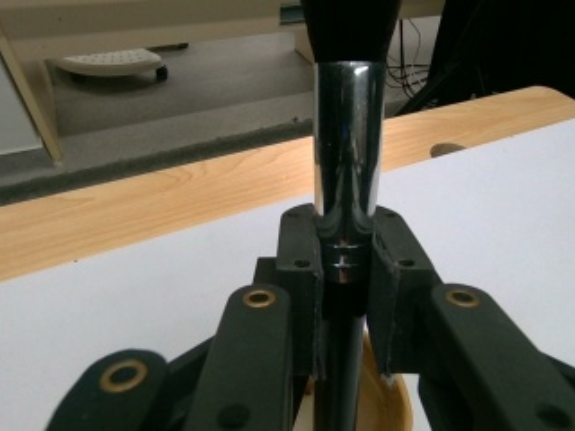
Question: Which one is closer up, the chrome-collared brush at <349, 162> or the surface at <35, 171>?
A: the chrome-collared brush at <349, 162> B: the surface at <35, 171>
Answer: A

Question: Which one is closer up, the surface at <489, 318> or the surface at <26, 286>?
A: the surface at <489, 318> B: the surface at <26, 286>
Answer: A

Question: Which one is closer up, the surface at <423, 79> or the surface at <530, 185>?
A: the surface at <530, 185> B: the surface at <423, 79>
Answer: A

